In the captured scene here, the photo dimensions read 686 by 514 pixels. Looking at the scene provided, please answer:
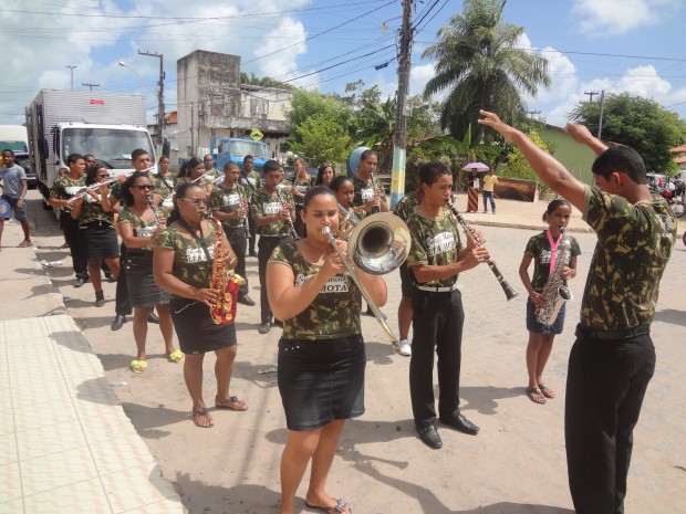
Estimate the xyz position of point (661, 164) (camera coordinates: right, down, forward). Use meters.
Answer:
(24.53, -7.17, 40.16)

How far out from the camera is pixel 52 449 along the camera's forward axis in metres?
3.57

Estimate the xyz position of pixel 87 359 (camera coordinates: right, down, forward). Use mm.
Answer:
(-2480, 1000, 5062)

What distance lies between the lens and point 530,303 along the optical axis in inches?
179

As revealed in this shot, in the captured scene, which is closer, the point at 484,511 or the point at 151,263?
the point at 484,511

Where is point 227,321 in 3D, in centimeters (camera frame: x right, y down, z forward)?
(-89, 49, 400)

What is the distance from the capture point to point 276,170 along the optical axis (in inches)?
251

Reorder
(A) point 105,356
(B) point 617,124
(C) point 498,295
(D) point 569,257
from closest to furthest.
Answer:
(D) point 569,257, (A) point 105,356, (C) point 498,295, (B) point 617,124

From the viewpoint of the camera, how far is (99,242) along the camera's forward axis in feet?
22.8

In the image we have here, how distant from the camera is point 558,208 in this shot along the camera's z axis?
14.5 ft

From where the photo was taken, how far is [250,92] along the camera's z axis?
157ft

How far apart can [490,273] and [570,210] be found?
17.1 ft

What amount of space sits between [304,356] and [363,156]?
4.21 m

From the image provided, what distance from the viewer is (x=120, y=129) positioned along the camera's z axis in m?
13.8

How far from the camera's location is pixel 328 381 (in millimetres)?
2734

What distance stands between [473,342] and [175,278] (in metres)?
3.66

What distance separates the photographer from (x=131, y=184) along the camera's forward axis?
5410 millimetres

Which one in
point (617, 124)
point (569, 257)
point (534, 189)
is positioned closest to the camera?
point (569, 257)

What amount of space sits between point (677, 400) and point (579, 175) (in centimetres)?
3207

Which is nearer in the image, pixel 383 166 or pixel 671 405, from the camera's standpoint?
pixel 671 405

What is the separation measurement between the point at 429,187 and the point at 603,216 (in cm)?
151

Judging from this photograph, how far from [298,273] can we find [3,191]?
35.0 ft

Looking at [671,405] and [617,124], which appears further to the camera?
[617,124]
